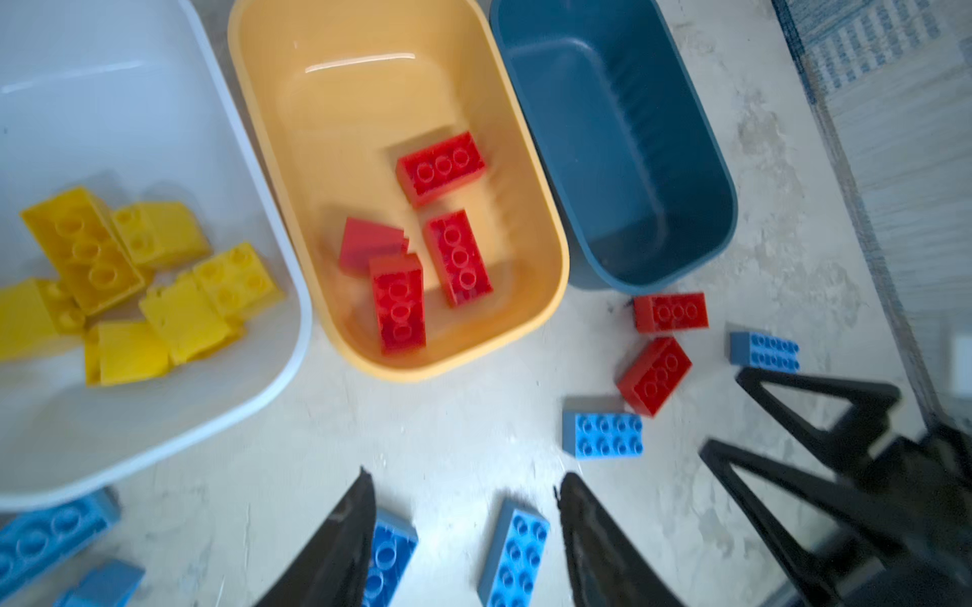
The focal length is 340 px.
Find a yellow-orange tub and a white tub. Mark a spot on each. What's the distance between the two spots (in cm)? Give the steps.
Yellow-orange tub: pixel (325, 104), depth: about 25.0 cm
White tub: pixel (105, 79), depth: about 21.8 cm
Difference in the image plane: about 12.8 cm
Depth difference = 25.0 - 21.8 = 3.2 cm
Distance = sqrt(difference in the image plane^2 + depth difference^2) = sqrt(12.8^2 + 3.2^2) = 13.2 cm
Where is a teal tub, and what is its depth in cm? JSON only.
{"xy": [606, 158], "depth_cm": 32.1}
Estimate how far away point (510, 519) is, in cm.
24.7
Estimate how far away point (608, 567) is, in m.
0.064
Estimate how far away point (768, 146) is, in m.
0.402
